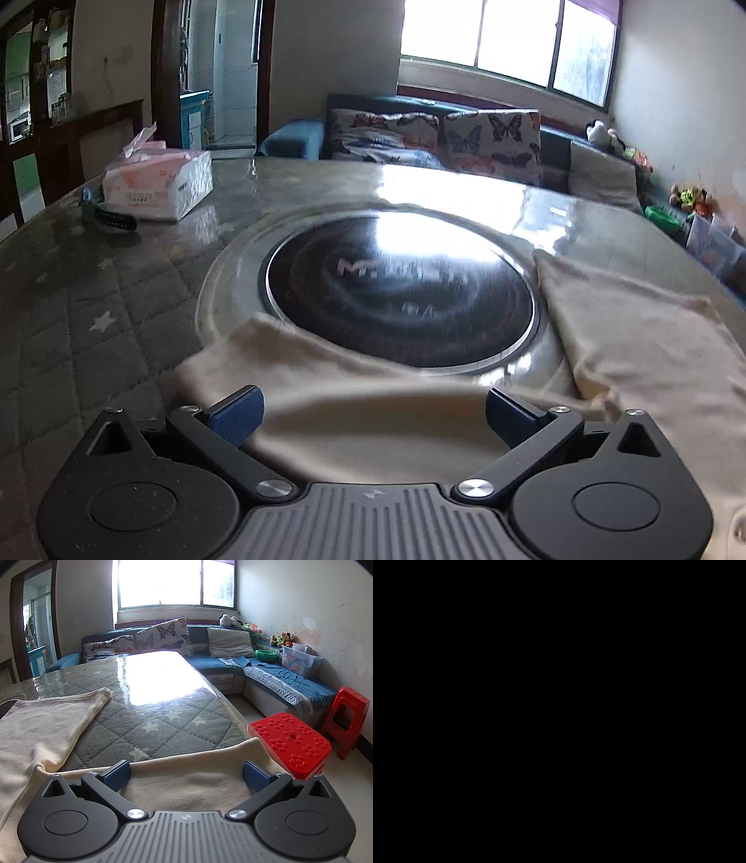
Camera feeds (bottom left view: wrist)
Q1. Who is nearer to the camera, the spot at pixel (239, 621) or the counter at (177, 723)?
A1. The counter at (177, 723).

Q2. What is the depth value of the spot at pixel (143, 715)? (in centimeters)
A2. Approx. 23.4cm.

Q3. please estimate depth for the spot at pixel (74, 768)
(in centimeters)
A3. Approx. 15.0cm.

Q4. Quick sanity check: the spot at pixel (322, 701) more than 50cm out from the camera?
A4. Yes.

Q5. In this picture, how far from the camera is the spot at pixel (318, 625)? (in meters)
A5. Approx. 1.194m.

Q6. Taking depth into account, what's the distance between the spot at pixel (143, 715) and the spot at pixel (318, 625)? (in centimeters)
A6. Approx. 199.4cm.

